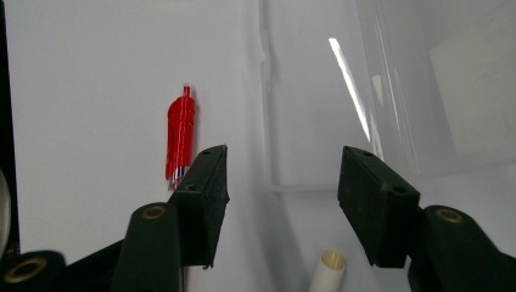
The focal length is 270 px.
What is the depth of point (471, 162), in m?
0.11
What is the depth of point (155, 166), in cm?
15.8
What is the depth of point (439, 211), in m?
0.07
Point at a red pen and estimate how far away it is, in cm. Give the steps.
Location: (181, 111)
Edges: (168, 137), (192, 138)
Apparent span = √((192 − 168)² + (138 − 137)²) = 24 px
Physical span ≈ 1.4 cm
Distance from the camera = focal length × physical span / apparent span = 270 × 1.4 / 24 = 15.8 cm
